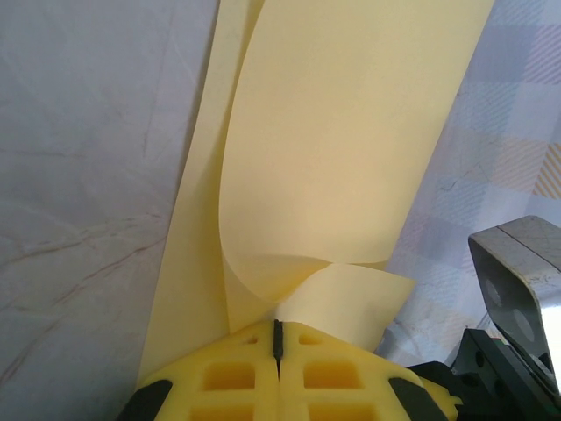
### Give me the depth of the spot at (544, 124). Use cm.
40.2 centimeters.

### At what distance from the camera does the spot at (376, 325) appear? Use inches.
6.3 inches.

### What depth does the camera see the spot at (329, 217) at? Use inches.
3.9 inches.

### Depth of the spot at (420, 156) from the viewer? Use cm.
13.7 centimeters.

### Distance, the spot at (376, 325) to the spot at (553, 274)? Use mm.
82 millimeters.

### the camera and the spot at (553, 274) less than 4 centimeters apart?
No.

